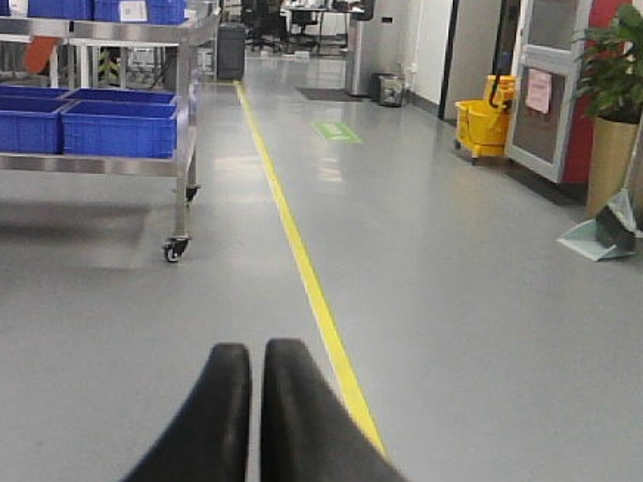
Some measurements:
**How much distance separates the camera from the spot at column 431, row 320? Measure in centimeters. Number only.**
243.5

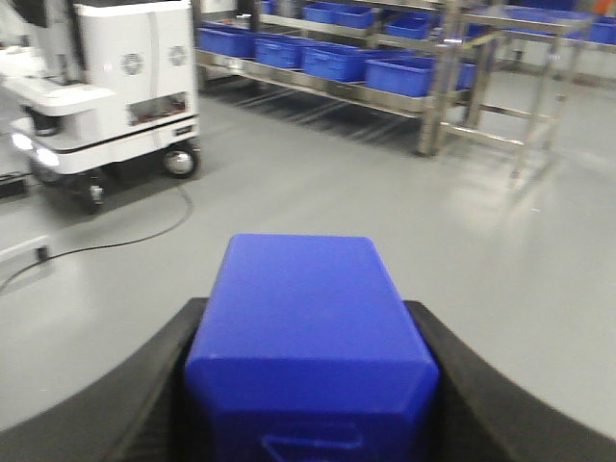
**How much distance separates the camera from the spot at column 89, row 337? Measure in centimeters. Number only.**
148.3

